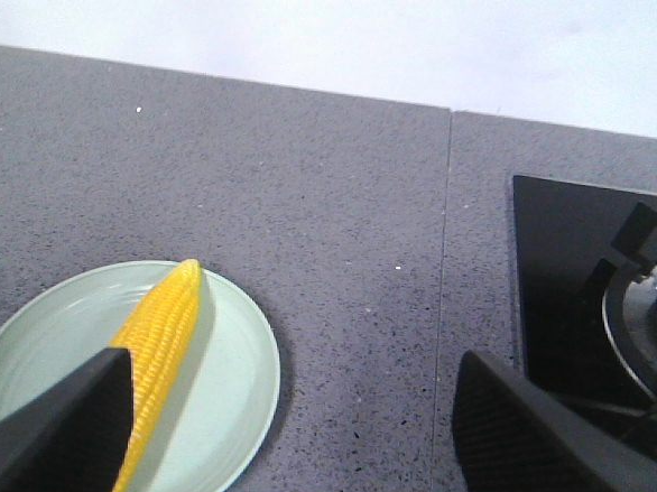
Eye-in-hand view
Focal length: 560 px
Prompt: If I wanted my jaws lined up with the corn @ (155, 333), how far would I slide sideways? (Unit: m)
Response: left by 0.087 m

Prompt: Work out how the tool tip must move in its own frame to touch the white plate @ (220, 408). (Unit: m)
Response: left by 0.048 m, then down by 0.154 m, then forward by 0.201 m

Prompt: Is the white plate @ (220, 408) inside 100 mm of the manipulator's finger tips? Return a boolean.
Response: false

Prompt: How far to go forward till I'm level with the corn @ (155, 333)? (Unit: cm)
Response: 20.8 cm

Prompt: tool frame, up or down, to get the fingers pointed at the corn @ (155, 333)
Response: down

